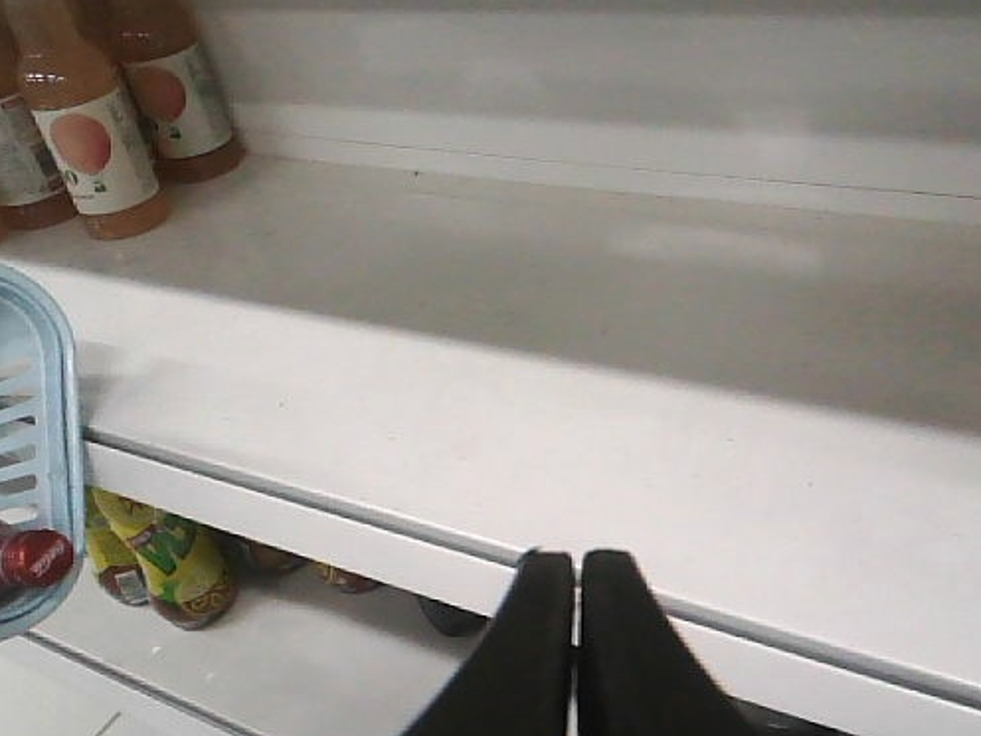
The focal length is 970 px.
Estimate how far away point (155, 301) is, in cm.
67.4
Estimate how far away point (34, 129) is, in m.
0.74
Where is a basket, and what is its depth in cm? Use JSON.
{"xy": [12, 428], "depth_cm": 53.8}
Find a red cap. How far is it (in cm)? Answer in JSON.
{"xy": [38, 556], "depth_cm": 43.9}
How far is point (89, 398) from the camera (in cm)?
58.3
